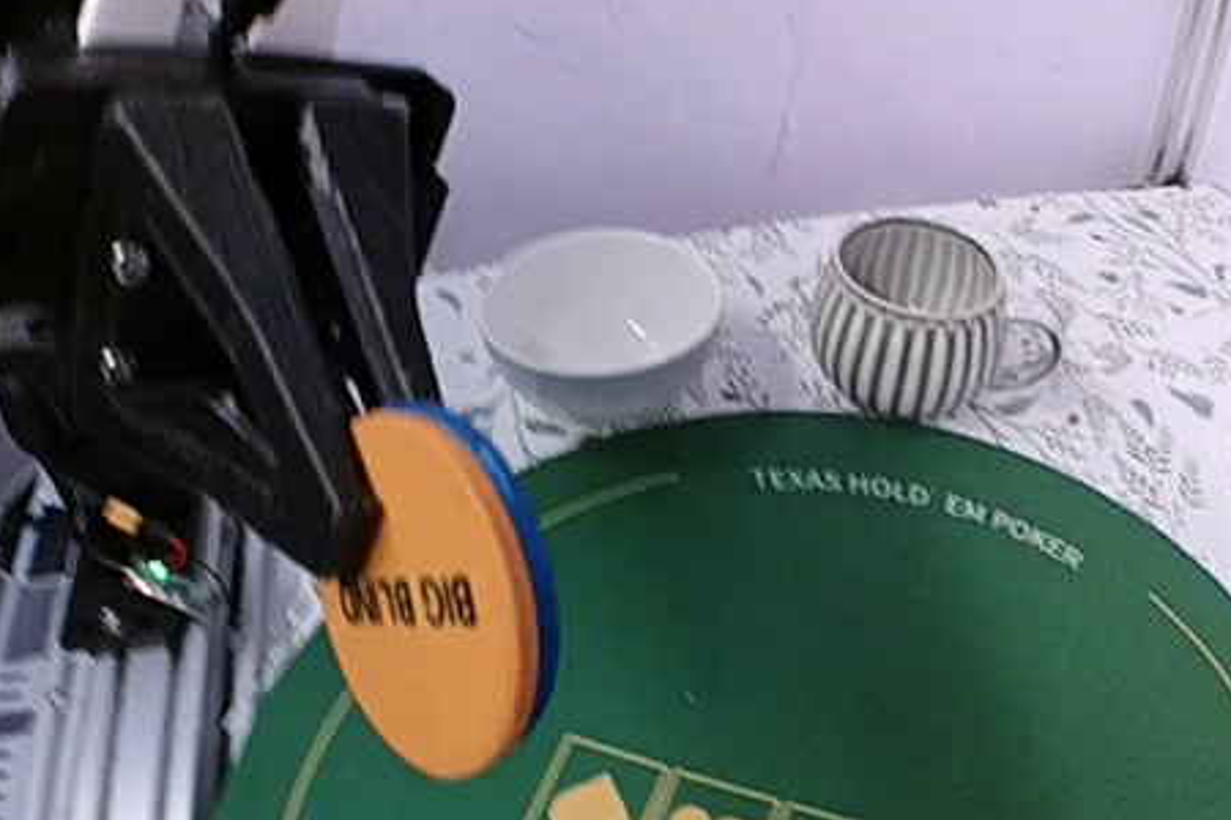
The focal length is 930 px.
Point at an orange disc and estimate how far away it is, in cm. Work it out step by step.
Location: (433, 630)
Endpoints: (391, 412), (464, 777)
Size in pixels = √((464 − 391)² + (777 − 412)²) = 372 px
Actual size ≈ 4.6 cm
Depth = focal length × actual size ÷ size in pixels = 930 × 4.6 ÷ 372 = 11.5 cm
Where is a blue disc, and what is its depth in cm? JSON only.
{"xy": [518, 501], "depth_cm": 10.6}
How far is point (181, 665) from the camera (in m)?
0.403
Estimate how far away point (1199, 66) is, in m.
0.560
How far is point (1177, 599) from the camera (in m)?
0.365
